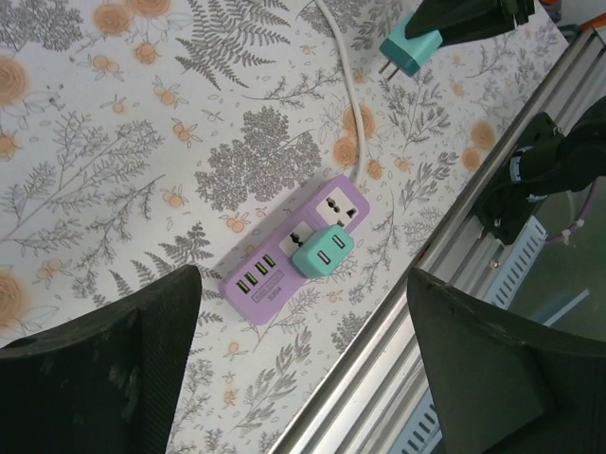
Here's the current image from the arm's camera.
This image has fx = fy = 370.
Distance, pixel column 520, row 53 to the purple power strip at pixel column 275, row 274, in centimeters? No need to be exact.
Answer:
48
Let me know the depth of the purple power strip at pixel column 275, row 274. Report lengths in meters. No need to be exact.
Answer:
0.32
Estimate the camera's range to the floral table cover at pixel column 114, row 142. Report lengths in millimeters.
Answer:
316
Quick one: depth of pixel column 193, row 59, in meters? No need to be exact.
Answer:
0.35
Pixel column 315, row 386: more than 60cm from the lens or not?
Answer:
no
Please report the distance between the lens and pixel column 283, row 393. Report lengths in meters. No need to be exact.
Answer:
0.34
